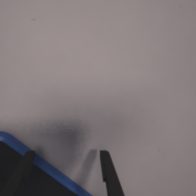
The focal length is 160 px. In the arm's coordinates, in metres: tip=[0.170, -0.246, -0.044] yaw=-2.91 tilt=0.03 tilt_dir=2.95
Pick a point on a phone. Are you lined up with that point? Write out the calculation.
Phone: at (36, 195)
Where the gripper would land: (68, 136)
Offset right in the picture ≈ -0.025 m
Offset up in the picture ≈ -0.045 m
Picture right, in the arm's axes = (cos(yaw), sin(yaw)) = (cos(-2.91), sin(-2.91)) = (-0.973, -0.230)
Picture up, in the arm's axes = (-sin(yaw), cos(yaw)) = (0.230, -0.973)
Move = offset right · picture right + offset up · picture up = -0.025 · (-0.973, -0.230) + (-0.045) · (0.230, -0.973) = (0.014, 0.050) m
Goal = tip + move = (0.170, -0.246) + (0.014, 0.050) = (0.184, -0.196) m
Length of the move = √(0.014² + 0.050²) = 0.052 m
Lined up (within 0.02 m)? 0.052 ≥ 0.02, so no
